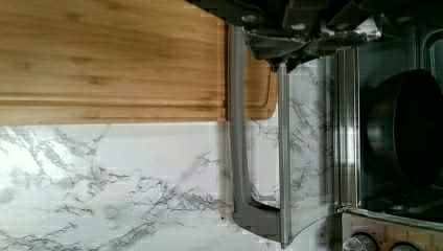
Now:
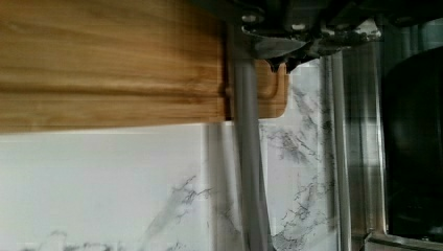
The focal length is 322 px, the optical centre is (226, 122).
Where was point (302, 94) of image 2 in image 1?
[300, 104]
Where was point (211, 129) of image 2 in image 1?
[222, 125]
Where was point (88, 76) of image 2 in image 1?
[153, 99]
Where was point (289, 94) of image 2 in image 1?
[288, 104]
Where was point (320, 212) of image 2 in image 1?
[312, 188]
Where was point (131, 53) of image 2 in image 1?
[173, 87]
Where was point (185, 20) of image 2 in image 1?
[204, 67]
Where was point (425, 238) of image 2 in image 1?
[383, 212]
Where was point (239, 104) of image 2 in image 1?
[233, 112]
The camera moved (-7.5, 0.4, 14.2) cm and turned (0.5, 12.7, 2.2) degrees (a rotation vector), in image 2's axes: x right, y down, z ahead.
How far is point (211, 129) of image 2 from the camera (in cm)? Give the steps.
Same point in image 1: (222, 125)
Lens distortion: small
Without the rotation = (222, 125) rotated by (-0.5, -12.7, -2.2) degrees = (149, 130)
Disparity in x = 149 − 211 = -62 px
Pixels from centre = 149 − 226 = -77 px
Depth = (focal length × move right − pixels from centre × move ahead) ÷ disparity = (322 × (-7.5) − (-77) × 14.2) ÷ (-62) = (-2415 − (-1093.4)) ÷ (-62) = -1321.6 ÷ (-62) = 21.3 cm
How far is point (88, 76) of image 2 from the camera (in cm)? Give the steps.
Same point in image 1: (153, 99)
Lens distortion: small
Without the rotation = (153, 99) rotated by (-0.5, -12.7, -2.2) degrees = (72, 105)
Disparity in y = 105 − 76 = 29 px
Pixels from centre = 105 − 122 = -17 px
Depth = (focal length × move down − pixels from centre × move ahead) ÷ disparity = (322 × 0.4 − (-17) × 14.2) ÷ 29 = (128.8 − (-241.4)) ÷ 29 = 370.2 ÷ 29 = 12.8 cm
